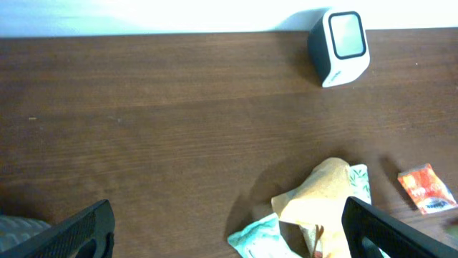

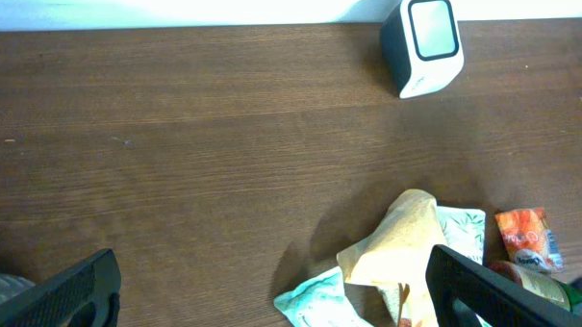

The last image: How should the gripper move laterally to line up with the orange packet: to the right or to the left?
right
